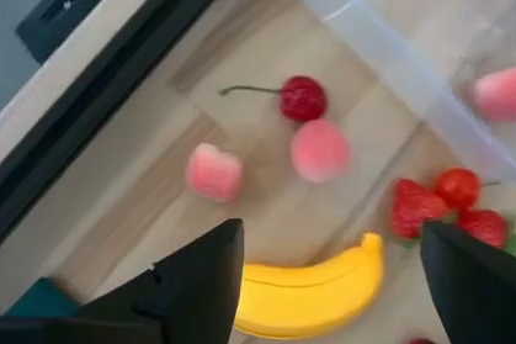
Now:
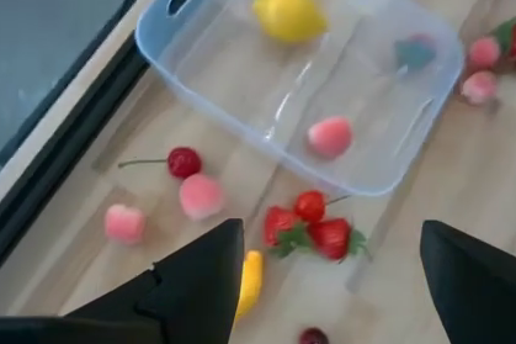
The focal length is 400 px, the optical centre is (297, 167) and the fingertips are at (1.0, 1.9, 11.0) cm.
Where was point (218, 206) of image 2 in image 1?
[344, 170]
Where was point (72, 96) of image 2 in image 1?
out of view
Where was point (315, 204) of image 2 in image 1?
[466, 186]
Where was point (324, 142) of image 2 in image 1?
[504, 102]
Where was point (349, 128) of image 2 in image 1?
out of view
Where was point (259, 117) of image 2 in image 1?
[416, 48]
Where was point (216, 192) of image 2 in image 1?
[343, 151]
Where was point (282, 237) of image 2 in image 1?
[419, 222]
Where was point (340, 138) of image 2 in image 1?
out of view
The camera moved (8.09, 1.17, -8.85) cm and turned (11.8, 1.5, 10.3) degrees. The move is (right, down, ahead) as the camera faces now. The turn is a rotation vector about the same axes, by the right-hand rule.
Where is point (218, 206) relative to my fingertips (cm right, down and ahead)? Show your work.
In image 1: (344, 170)
Lens distortion: small
With the camera's turn undone = (344, 170) rotated by (-11.8, -1.5, -10.3) degrees = (342, 245)
Shift in x = 342 - 218 = 124 px
Pixels from centre = 342 - 297 = 45 px
Depth = (focal length × move right - pixels from centre × move ahead) / shift = (400 × 8.09 - 45 × (-8.85)) / 124 = (3236 - (-398.25)) / 124 = 3634.25 / 124 = 29.3 cm
Right of the camera = (x - centre x) × depth / focal length = (218 - 297) × 29.3 / 400 = -5.8 cm
Down from the camera = (y - centre y) × depth / focal length = (206 - 167) × 29.3 / 400 = 2.9 cm
Offset = (right, down, depth) - fingertips = (-5.8, 2.9, 29.3) - (1.0, 1.9, 11.0) = (-6.8, 1.0, 18.3) cm
Between the fingers? no
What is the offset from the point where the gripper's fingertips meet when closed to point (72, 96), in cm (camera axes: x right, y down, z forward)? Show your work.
In image 1: out of view, so can't triangulate
Depth ≈ 29.6 cm
Right of the camera ≈ -16.9 cm
Down from the camera ≈ -5.3 cm
Offset = (right, down, depth) - fingertips = (-16.9, -5.3, 29.6) - (1.0, 1.9, 11.0) = (-17.9, -7.2, 18.6) cm
Between the fingers? no
